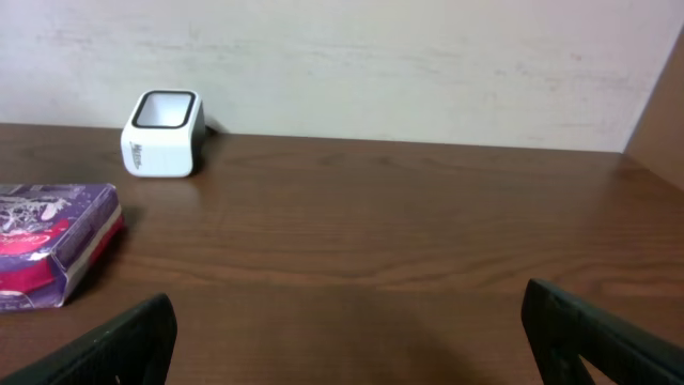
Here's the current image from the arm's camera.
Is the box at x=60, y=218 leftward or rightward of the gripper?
Left, no doubt.
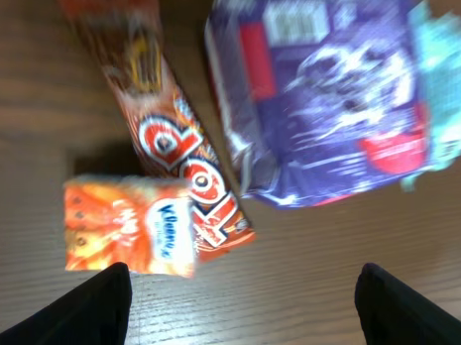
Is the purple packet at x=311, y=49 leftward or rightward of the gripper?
Right, no doubt.
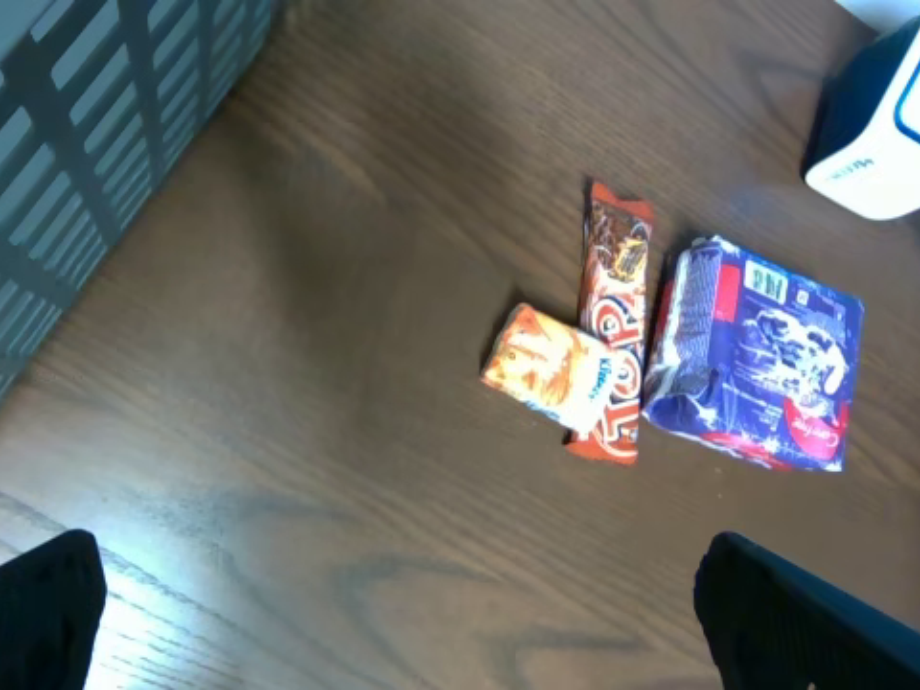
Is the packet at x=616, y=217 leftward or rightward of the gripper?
Right, no doubt.
